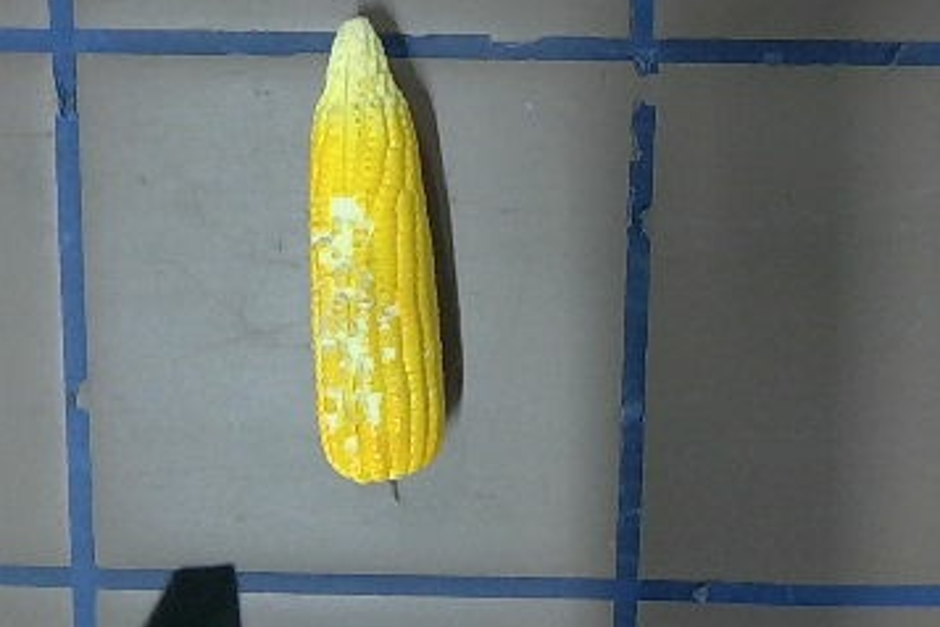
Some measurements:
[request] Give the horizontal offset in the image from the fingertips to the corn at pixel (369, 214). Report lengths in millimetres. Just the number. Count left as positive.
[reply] +68
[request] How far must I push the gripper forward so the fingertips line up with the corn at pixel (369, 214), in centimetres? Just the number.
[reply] 31.1
